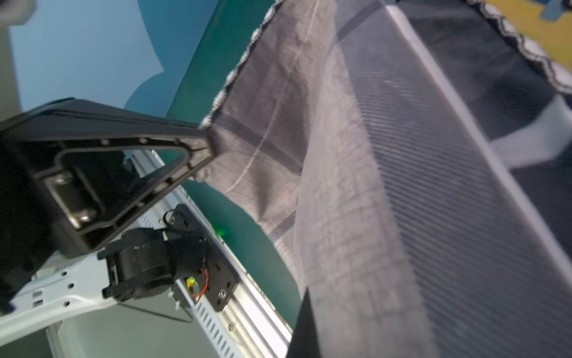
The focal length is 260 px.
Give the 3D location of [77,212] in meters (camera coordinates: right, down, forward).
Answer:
(-0.099, 0.014, 0.142)

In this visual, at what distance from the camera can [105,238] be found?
0.513 ft

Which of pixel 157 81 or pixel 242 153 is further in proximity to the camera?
pixel 157 81

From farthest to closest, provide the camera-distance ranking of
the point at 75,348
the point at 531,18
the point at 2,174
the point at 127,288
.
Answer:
1. the point at 75,348
2. the point at 127,288
3. the point at 531,18
4. the point at 2,174

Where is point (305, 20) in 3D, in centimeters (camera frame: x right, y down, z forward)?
(1.2, -8.8, 15.0)

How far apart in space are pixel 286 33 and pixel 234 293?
43.3 cm

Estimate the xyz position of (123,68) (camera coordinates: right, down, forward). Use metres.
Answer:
(-0.331, -0.215, 0.571)

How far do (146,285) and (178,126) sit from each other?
336mm

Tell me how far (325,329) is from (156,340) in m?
0.659

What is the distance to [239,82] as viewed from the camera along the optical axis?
0.515 ft

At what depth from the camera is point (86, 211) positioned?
0.144 meters

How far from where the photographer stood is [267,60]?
0.520ft

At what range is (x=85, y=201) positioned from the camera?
14.3 centimetres

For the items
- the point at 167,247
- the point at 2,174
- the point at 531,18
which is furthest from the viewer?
the point at 167,247

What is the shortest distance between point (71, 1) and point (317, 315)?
0.612m

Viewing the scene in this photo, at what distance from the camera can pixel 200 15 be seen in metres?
0.569

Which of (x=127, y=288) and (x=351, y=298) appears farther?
(x=127, y=288)

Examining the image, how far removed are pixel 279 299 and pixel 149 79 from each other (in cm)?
51.3

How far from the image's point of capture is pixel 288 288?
1.382 ft

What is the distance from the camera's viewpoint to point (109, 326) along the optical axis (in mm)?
720

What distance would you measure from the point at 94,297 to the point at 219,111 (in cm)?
34.4

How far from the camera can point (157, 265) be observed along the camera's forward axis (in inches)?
16.95

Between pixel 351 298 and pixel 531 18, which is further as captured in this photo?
pixel 531 18
